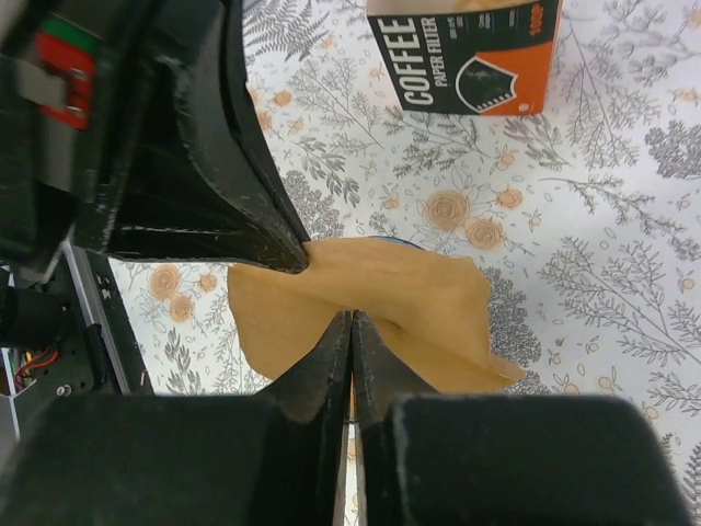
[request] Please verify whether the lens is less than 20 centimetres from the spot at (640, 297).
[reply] no
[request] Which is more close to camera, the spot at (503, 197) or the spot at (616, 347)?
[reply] the spot at (616, 347)
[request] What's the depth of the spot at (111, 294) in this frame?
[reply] 49 centimetres
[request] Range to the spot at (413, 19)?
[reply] 30 centimetres
